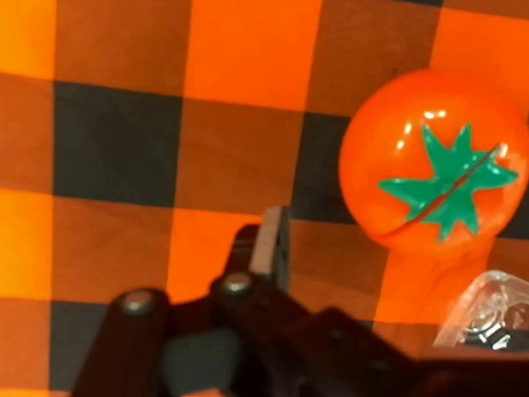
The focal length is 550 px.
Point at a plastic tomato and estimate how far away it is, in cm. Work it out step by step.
Position in the image: (379, 149)
Edges: (341, 148), (528, 179)
Size in pixels = √((528 - 341)² + (179 - 148)²) = 190 px
Physical size ≈ 5.6 cm
Distance from the camera = focal length · physical size / size in pixels = 550 · 5.6 / 190 = 16.2 cm
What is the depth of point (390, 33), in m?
0.186
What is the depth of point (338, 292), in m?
0.212
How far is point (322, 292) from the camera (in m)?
0.212
